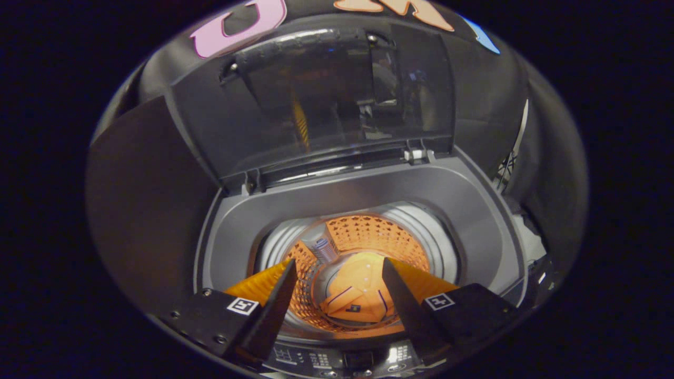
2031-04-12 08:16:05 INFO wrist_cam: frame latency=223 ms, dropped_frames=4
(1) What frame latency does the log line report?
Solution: The log line reports a frame latency of 223 ms.
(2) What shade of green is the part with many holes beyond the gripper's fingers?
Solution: It isn't green; it's orange.
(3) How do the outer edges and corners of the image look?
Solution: Dark, with a rounded fisheye view
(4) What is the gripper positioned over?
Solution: The gripper is over the opening of a top-loading washing machine.
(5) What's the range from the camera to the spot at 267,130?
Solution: 7.6 inches
